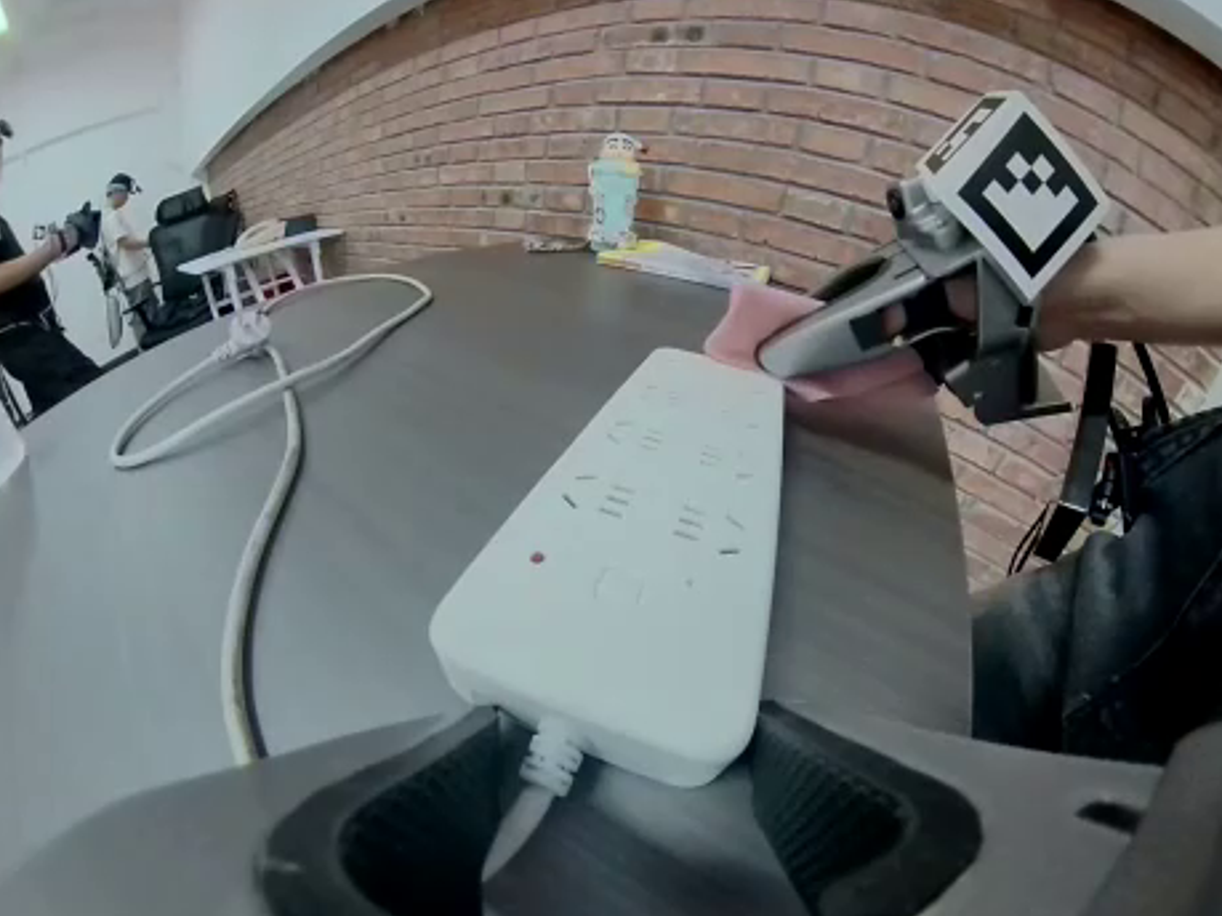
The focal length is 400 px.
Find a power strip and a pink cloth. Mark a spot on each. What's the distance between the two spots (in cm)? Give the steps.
Power strip: pixel (611, 616), depth ~ 9.5 cm
Pink cloth: pixel (760, 307), depth ~ 20.8 cm
Offset in the image plane ~ 16.2 cm
Depth offset = 20.8 - 9.5 = 11.3 cm
Straight-line distance = sqrt(offset in the image plane**2 + depth offset**2) = sqrt(16.2**2 + 11.3**2) = 19.8 cm
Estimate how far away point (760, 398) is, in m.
0.206
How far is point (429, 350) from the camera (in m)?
0.291
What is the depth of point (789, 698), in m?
0.120
